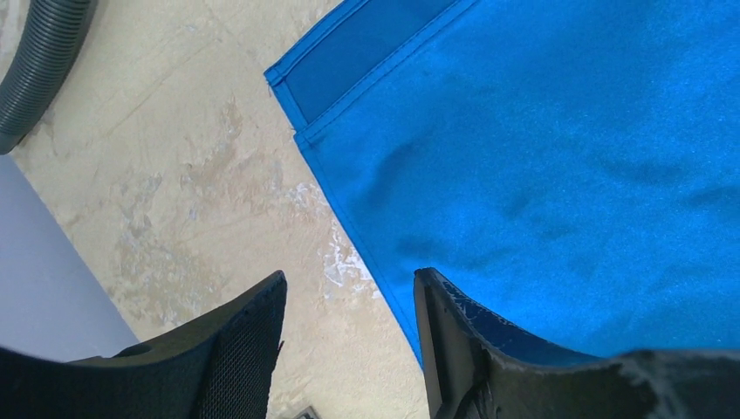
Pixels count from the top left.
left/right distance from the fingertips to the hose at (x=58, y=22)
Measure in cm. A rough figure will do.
Left: 18 cm
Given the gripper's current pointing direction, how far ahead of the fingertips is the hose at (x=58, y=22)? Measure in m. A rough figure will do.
0.15 m
